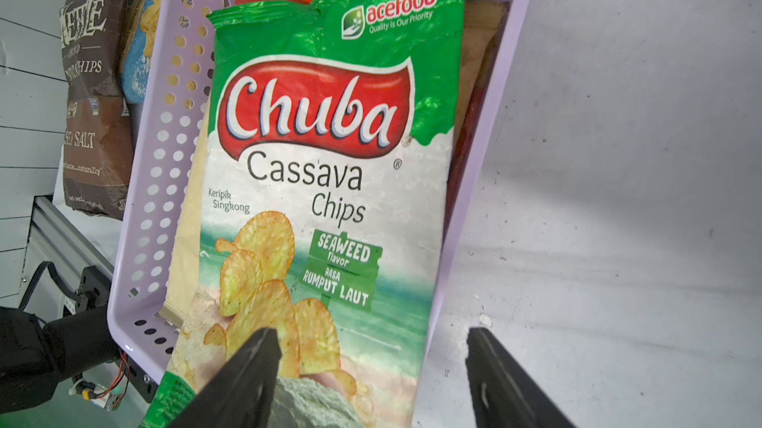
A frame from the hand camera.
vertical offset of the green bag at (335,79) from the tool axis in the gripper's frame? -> up by 2.3 in
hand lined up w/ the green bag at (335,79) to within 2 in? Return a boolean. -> false
